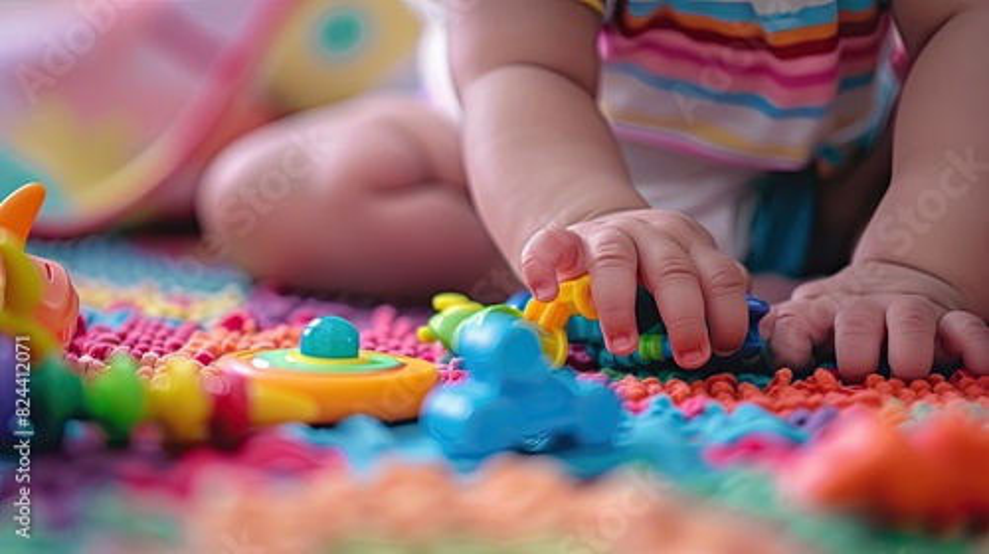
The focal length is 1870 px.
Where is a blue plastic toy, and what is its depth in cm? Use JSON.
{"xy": [515, 394], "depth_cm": 50.0}
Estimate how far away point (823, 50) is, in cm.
74.3
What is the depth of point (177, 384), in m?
0.497
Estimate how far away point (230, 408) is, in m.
0.505
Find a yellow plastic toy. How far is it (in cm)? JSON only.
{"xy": [331, 378], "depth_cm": 53.5}
